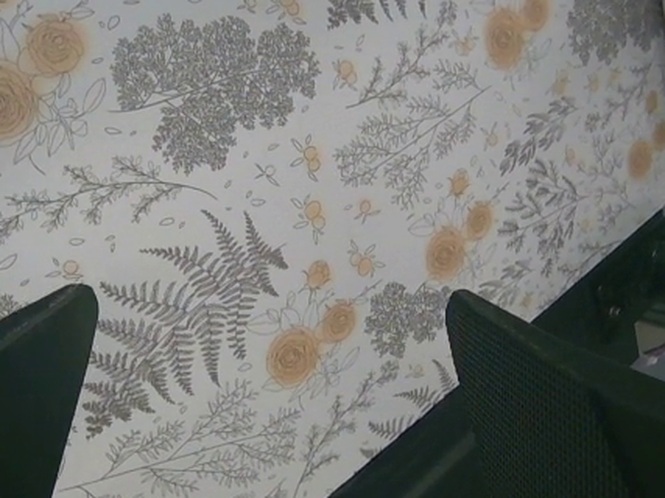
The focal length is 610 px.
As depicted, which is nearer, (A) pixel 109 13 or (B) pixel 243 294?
(A) pixel 109 13

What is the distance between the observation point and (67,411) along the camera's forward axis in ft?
0.42

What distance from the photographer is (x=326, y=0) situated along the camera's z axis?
1.246 feet

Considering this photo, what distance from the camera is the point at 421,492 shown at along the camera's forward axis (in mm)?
504

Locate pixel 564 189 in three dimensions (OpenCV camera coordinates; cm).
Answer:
(19.9, -5.2, 54.8)

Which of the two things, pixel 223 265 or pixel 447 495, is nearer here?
pixel 223 265

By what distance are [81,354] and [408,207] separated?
0.33 metres

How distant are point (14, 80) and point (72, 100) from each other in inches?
1.15

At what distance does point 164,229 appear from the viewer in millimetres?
343

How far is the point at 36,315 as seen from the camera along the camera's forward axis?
11.4 cm

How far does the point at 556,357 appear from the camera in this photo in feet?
0.34

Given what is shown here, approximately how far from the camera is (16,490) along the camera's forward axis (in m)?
0.10

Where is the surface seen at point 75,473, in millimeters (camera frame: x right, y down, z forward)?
(-145, 127, 335)

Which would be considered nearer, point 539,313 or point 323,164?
point 323,164

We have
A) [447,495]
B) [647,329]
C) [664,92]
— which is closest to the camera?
[447,495]

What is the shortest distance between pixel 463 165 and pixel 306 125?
0.476 ft

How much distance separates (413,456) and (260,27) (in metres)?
0.34

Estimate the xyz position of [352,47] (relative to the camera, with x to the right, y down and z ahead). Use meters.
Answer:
(0.013, -0.132, 0.397)

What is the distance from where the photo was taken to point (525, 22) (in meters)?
0.49

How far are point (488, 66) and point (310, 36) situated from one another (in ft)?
0.53

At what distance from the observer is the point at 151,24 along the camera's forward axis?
31.9 cm

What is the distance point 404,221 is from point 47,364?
0.35 m

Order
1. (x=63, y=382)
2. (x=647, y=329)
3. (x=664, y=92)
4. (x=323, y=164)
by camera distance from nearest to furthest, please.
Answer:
(x=63, y=382)
(x=323, y=164)
(x=664, y=92)
(x=647, y=329)
